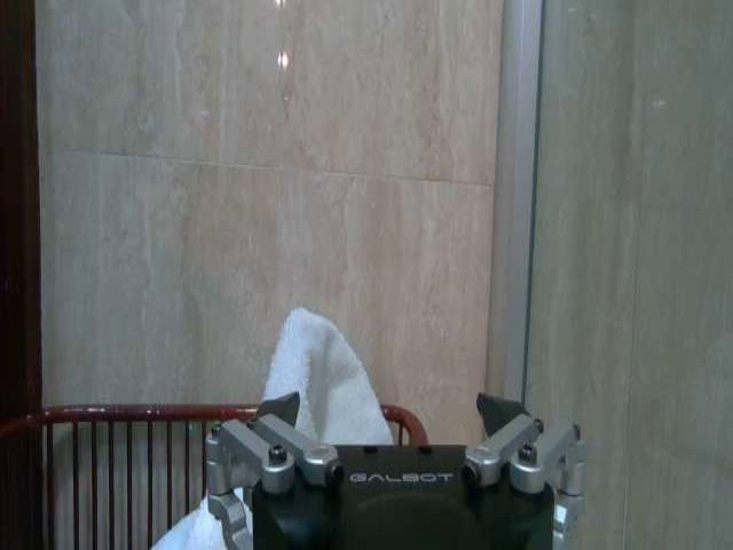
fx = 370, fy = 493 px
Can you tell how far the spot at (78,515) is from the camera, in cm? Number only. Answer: 40.0
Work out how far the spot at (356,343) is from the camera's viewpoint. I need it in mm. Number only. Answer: 445
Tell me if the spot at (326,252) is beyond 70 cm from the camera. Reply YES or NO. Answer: NO
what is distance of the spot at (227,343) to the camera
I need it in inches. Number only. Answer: 16.8
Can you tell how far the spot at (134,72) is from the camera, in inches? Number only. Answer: 15.8
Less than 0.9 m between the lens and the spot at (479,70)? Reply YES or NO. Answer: YES
